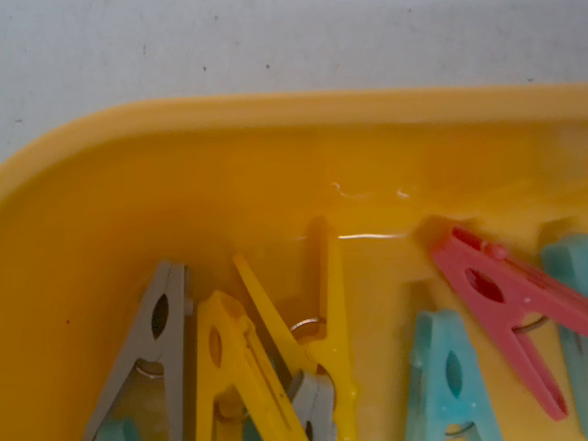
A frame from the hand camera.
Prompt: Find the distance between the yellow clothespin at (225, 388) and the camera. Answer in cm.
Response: 10.2 cm from the camera.

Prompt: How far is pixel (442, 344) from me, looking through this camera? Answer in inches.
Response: Looks like 4.9 in.

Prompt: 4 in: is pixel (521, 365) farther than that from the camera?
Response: yes

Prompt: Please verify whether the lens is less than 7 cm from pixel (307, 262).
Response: no

